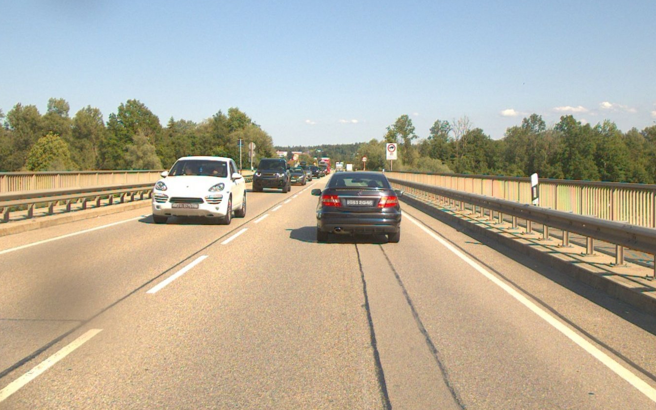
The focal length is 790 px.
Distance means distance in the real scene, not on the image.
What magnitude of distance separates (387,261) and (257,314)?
184 inches

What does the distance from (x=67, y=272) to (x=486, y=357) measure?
659 centimetres

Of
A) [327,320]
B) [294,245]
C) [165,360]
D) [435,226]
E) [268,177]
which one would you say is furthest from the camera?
[268,177]

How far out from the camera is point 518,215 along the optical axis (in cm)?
1772

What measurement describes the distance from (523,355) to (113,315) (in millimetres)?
3994

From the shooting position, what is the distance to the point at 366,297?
9095 mm

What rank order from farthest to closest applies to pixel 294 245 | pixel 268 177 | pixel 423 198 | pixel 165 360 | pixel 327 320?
1. pixel 268 177
2. pixel 423 198
3. pixel 294 245
4. pixel 327 320
5. pixel 165 360

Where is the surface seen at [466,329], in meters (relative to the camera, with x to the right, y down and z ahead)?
(1.27, 1.09, 7.30)

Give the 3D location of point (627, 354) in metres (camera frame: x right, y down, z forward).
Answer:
(2.47, 1.17, 6.51)

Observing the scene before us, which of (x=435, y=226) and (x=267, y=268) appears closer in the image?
(x=267, y=268)

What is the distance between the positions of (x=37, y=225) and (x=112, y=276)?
7942mm

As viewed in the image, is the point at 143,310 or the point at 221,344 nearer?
the point at 221,344

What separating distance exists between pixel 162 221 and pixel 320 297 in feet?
38.6

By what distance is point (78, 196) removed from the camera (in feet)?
70.3

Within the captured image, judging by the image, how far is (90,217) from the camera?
21.4m

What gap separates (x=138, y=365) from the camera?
239 inches

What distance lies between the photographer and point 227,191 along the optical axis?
20.2 metres

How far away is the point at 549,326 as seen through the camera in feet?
24.7

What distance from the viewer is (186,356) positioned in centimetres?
636

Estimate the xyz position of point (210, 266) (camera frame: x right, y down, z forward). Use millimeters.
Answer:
(-1721, 850, 11739)

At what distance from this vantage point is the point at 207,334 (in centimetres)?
713

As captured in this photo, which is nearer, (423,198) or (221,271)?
(221,271)

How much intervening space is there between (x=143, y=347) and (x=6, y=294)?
10.5 ft
